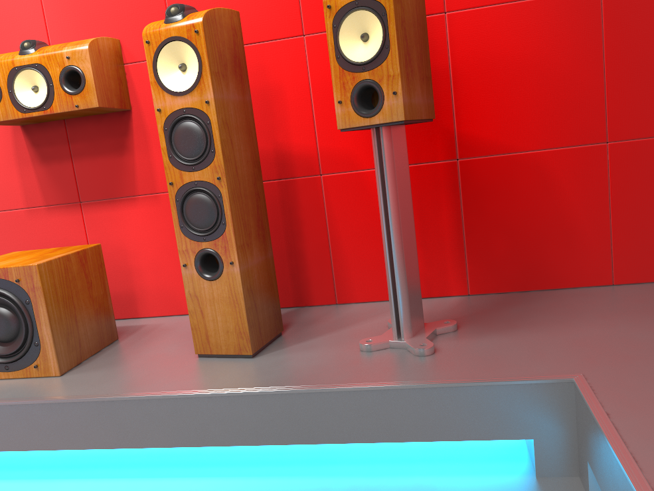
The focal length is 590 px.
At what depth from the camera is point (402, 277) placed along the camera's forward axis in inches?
66.5

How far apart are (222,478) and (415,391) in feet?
1.95

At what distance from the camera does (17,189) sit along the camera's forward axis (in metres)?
2.43

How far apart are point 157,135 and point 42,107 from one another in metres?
0.40

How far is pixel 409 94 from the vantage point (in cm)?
157

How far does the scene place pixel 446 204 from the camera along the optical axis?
6.98ft

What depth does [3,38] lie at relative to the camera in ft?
7.62

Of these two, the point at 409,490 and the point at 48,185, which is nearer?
the point at 409,490

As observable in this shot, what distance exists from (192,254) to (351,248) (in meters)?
0.67

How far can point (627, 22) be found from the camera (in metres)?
1.91

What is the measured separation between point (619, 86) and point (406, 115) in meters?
0.89

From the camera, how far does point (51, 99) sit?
6.84 feet

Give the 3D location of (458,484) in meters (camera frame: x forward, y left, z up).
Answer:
(1.44, -0.32, -0.59)

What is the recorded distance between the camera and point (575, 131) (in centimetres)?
200

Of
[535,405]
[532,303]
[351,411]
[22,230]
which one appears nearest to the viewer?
[535,405]

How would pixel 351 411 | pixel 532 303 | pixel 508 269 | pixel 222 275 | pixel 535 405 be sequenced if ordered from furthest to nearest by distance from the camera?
pixel 508 269 > pixel 532 303 > pixel 222 275 > pixel 351 411 > pixel 535 405

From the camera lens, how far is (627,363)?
1.42m

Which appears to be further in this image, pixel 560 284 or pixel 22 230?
pixel 22 230

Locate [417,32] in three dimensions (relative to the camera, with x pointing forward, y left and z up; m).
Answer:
(1.62, -0.25, 0.58)

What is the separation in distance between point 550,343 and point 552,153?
0.74 metres

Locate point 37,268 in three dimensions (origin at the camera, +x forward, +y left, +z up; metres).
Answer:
(1.78, 0.87, -0.07)

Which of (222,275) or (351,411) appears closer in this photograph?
(351,411)

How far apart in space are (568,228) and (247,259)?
1132mm
